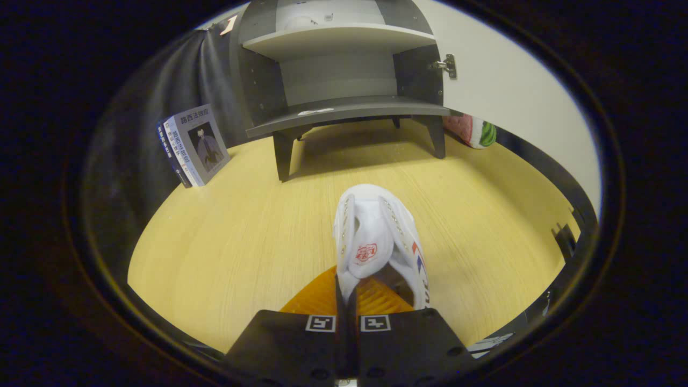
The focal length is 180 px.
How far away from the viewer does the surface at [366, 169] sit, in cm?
34.0 cm.
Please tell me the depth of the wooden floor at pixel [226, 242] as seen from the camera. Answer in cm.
21.5 cm.
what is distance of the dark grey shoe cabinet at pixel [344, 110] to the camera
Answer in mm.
237 mm.
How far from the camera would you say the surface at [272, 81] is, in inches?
11.6 in.
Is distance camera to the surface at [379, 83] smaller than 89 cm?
Yes.
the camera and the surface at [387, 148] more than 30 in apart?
No.
